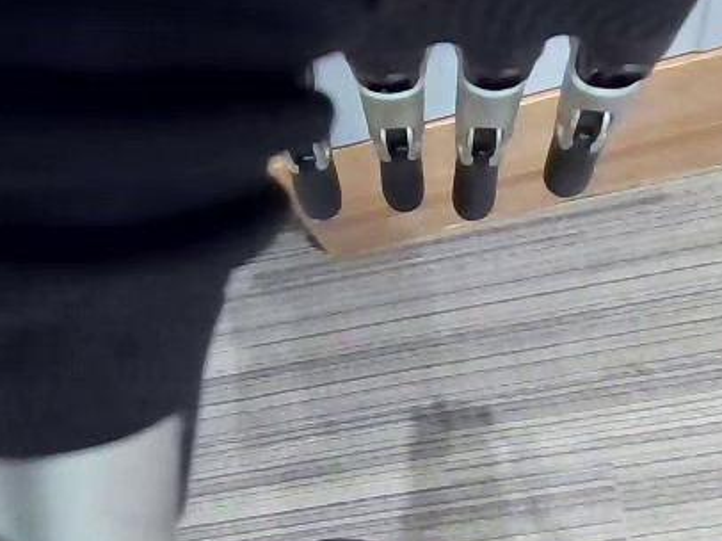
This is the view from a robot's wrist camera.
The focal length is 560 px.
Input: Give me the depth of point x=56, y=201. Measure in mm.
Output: Maybe 49 mm.
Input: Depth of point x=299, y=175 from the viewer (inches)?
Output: Close to 6.7 in.
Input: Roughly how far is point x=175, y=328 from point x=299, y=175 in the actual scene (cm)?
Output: Approximately 11.3 cm.
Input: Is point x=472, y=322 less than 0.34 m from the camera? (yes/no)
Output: No.
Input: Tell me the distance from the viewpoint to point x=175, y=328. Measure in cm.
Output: Somewhere near 6.2 cm.
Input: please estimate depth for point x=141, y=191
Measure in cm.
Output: It's 5.2 cm away.
